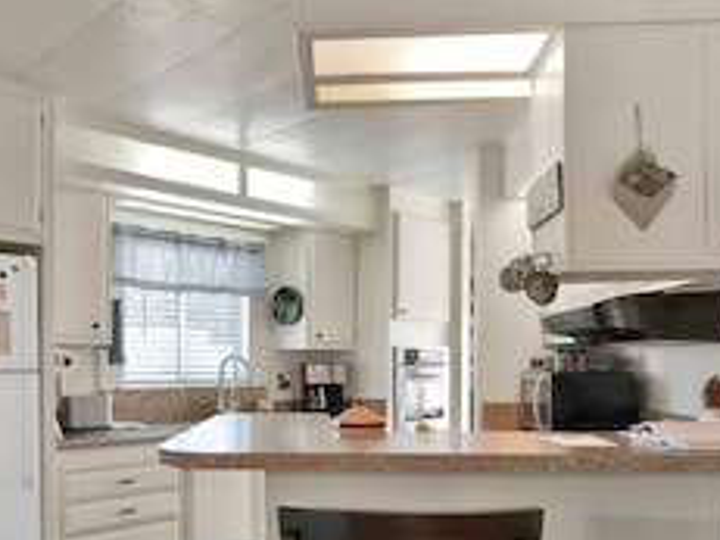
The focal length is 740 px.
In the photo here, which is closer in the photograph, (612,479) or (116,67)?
(612,479)

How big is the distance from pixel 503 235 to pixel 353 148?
99cm

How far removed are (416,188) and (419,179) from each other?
0.23 meters

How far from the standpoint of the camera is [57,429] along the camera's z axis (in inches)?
126

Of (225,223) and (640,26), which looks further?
(225,223)

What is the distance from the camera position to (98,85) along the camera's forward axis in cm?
324

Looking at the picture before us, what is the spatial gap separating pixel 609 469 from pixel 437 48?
4.35 feet

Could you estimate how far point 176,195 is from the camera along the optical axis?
399 cm

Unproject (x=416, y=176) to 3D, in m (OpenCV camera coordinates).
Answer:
(0.32, -0.53, 4.77)

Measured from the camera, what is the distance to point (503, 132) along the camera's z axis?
12.5ft

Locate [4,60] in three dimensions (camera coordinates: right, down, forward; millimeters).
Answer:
(-1412, -789, 2977)

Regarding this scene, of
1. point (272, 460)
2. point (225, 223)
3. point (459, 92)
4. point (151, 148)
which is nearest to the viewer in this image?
point (272, 460)

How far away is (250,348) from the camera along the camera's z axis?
4.89 metres

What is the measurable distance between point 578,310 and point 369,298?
1.87 m

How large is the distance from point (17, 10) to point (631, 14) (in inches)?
76.6

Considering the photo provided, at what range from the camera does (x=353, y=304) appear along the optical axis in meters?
5.10

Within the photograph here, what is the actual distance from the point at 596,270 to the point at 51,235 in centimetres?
229

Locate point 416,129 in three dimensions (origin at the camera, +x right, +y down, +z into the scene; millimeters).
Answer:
(258, -655, 3867)

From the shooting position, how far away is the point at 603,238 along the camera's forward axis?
204cm

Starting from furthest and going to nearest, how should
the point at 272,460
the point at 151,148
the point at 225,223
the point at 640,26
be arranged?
the point at 225,223 > the point at 151,148 > the point at 640,26 > the point at 272,460

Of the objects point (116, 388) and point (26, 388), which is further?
point (116, 388)

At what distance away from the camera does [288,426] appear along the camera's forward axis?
83.7 inches

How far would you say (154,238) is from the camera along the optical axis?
4.41m
